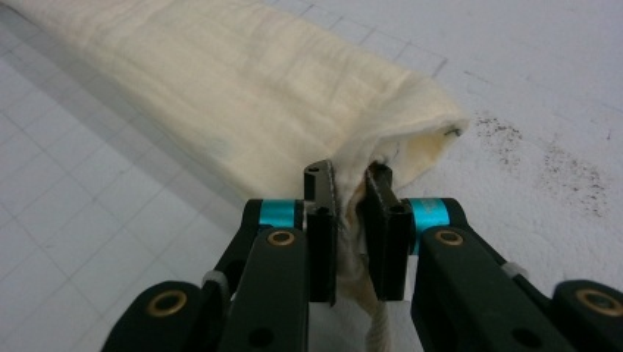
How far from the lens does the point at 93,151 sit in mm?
137

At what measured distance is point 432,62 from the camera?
150 millimetres

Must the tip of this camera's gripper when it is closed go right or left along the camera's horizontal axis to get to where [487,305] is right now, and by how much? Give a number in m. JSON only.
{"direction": "right", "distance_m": 0.019}

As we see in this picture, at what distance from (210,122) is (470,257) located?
0.10 metres

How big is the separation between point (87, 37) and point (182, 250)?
131mm

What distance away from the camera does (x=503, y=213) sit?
11.2cm

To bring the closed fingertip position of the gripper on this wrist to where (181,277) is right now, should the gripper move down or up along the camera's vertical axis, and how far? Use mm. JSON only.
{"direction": "down", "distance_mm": 26}

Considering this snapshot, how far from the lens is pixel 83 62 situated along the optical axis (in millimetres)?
166

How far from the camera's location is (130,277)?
0.11m

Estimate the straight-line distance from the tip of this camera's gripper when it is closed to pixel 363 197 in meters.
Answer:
0.02

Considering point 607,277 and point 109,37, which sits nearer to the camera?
point 607,277

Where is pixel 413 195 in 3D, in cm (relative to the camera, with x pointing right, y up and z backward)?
(3.3, -0.6, -10.2)

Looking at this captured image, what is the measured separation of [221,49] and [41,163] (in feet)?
0.31

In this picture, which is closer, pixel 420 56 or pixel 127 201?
pixel 127 201

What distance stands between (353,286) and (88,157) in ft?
0.40

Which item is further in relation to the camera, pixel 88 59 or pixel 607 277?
pixel 88 59

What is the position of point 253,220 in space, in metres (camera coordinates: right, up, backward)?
(-0.014, -0.011, -0.081)

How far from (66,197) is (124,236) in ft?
0.11

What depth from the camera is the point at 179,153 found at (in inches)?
5.26

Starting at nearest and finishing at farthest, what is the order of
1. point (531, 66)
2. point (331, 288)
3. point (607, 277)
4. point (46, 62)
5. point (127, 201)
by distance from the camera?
point (331, 288) → point (607, 277) → point (127, 201) → point (531, 66) → point (46, 62)

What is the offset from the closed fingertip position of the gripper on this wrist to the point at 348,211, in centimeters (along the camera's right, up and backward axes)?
(0.2, -0.2, 2.0)

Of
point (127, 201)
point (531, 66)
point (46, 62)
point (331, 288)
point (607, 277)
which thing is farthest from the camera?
point (46, 62)

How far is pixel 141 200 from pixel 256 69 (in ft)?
0.24

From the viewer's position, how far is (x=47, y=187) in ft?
0.43

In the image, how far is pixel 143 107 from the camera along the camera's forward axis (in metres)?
0.14

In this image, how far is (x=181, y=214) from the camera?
0.393ft

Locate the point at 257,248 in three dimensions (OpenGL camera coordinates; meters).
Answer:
(-0.011, -0.015, -0.065)
